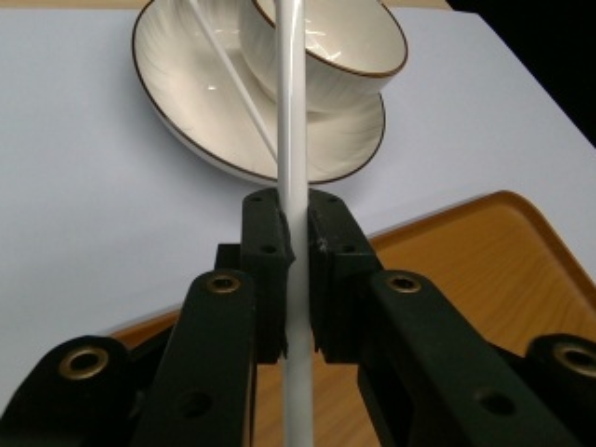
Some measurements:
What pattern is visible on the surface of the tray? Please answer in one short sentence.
The tray has a brown wood-grain pattern.
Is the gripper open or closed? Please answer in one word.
Closed
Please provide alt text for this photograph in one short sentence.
A black gripper holds a white stick in front of a white bowl and plate, with a brown tray below.
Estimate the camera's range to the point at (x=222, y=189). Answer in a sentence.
Its depth is about 249 mm.
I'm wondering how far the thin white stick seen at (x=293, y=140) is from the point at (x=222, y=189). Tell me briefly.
Estimated: 154 mm.
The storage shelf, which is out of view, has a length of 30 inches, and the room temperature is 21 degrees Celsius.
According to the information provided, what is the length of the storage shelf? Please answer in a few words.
30 inches
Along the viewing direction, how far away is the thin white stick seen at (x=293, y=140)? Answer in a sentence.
The thin white stick seen at (x=293, y=140) sits about 102 mm away.
